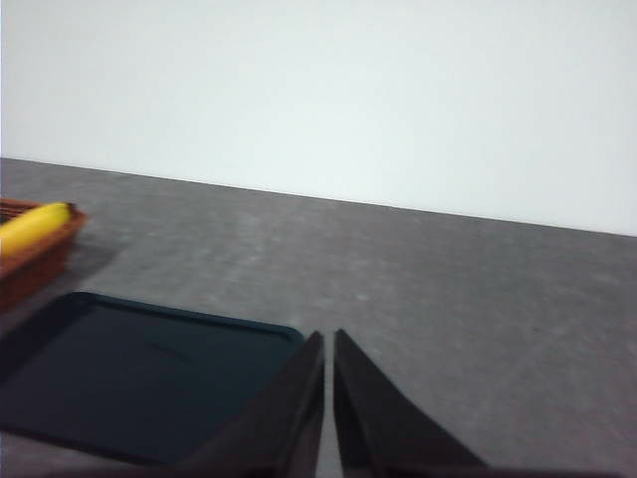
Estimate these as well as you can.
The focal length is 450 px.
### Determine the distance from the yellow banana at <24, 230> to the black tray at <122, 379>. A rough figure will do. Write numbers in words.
Nine inches.

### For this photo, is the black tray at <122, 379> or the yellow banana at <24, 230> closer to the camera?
The black tray.

